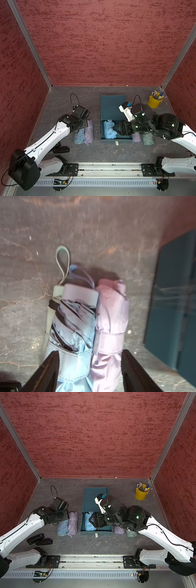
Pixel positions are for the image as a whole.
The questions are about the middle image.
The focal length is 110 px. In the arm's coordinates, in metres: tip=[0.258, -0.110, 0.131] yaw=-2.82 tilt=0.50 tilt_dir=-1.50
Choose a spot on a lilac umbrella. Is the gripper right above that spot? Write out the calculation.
Lilac umbrella: pixel (110, 324)
Going straight down, the gripper lands at: (84, 335)
Error right in the image ≈ 0.040 m
Error up in the image ≈ 0.007 m
Image right, in the arm's axes = (cos(yaw), sin(yaw)) = (cos(-2.82), sin(-2.82)) = (-0.949, -0.316)
Image up, in the arm's axes = (-sin(yaw), cos(yaw)) = (0.316, -0.949)
Move = error right * image right + error up * image up = 0.040 * (-0.949, -0.316) + 0.007 * (0.316, -0.949) = (-0.036, -0.019) m
New position = tip + move = (0.258, -0.110) + (-0.036, -0.019) = (0.222, -0.129) m
Distance to move = sqrt((-0.036)^2 + (-0.019)^2) = 0.041 m
Lined up (within 0.02 m)? 0.041 >= 0.02, so no
